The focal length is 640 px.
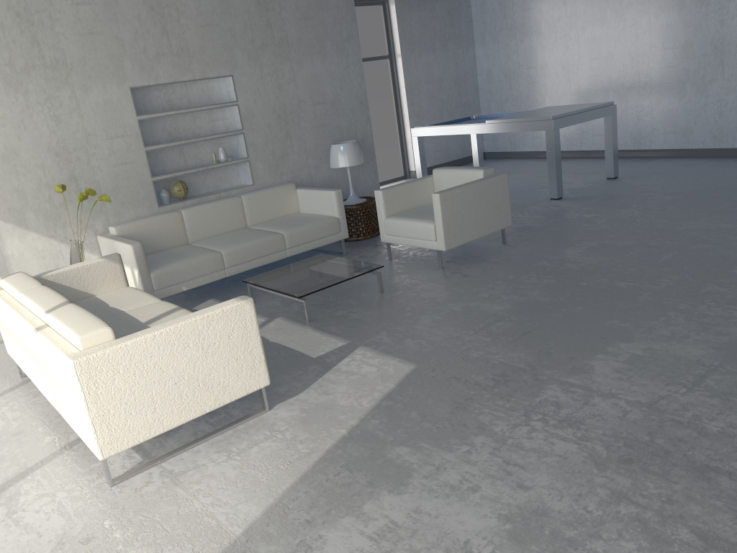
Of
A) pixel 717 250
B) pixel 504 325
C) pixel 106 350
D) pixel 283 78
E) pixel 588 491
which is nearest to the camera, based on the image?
pixel 588 491

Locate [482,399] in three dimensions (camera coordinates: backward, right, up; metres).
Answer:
(-2.89, 0.52, -0.56)

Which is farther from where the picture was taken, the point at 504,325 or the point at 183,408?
the point at 504,325

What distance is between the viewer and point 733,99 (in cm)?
727

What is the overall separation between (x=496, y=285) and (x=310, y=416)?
1.89m

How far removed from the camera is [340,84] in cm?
640

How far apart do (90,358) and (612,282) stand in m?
3.10

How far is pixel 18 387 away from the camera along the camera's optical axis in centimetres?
383

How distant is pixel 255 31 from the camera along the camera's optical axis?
18.9 ft

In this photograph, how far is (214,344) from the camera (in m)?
2.79

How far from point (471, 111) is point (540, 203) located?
3825 millimetres

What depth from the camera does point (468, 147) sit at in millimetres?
10044

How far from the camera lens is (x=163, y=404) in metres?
2.68

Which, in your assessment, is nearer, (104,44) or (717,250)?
(717,250)

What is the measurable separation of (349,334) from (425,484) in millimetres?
1617

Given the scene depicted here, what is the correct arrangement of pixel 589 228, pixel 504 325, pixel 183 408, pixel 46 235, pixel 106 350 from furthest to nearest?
1. pixel 589 228
2. pixel 46 235
3. pixel 504 325
4. pixel 183 408
5. pixel 106 350

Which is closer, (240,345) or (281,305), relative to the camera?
(240,345)

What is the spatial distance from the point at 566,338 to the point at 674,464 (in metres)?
1.17

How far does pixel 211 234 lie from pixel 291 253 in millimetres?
745

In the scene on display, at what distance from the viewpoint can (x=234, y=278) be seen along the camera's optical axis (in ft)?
18.1

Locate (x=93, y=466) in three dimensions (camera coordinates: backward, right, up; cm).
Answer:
(-282, -122, -84)

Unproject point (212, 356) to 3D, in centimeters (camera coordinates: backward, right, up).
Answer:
(-279, -68, -35)

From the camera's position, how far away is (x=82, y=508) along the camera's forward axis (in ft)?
8.27
